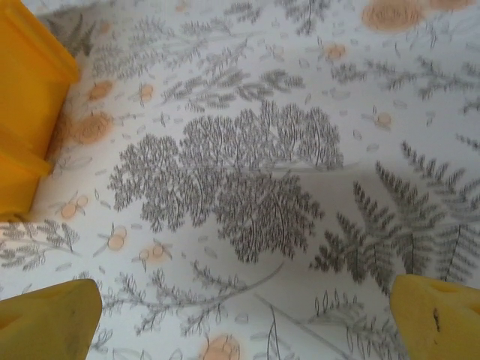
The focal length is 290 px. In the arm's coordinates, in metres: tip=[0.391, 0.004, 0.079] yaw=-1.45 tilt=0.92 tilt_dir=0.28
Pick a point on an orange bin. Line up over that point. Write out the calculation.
Orange bin: at (39, 69)
Spot straight below the gripper: (271, 304)
Error right in the image: about -0.158 m
Error up in the image: about 0.164 m
Image right, in the arm's axes = (cos(yaw), sin(yaw)) = (cos(-1.45), sin(-1.45)) = (0.121, -0.993)
Image up, in the arm's axes = (-sin(yaw), cos(yaw)) = (0.993, 0.121)
Move = error right * image right + error up * image up = -0.158 * (0.121, -0.993) + 0.164 * (0.993, 0.121) = (0.144, 0.177) m
Goal = tip + move = (0.391, 0.004) + (0.144, 0.177) = (0.535, 0.181) m
Length of the move = sqrt(0.144^2 + 0.177^2) = 0.228 m
Lined up already (within 0.02 m)? 0.228 >= 0.02, so no
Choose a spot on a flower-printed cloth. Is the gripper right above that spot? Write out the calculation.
Flower-printed cloth: at (264, 157)
Spot straight below the gripper: (271, 304)
Error right in the image: about 0.001 m
Error up in the image: about 0.086 m
Image right, in the arm's axes = (cos(yaw), sin(yaw)) = (cos(-1.45), sin(-1.45)) = (0.121, -0.993)
Image up, in the arm's axes = (-sin(yaw), cos(yaw)) = (0.993, 0.121)
Move = error right * image right + error up * image up = 0.001 * (0.121, -0.993) + 0.086 * (0.993, 0.121) = (0.086, 0.009) m
Goal = tip + move = (0.391, 0.004) + (0.086, 0.009) = (0.477, 0.013) m
Length of the move = sqrt(0.086^2 + 0.009^2) = 0.086 m
Lined up (within 0.02 m)? 0.086 >= 0.02, so no
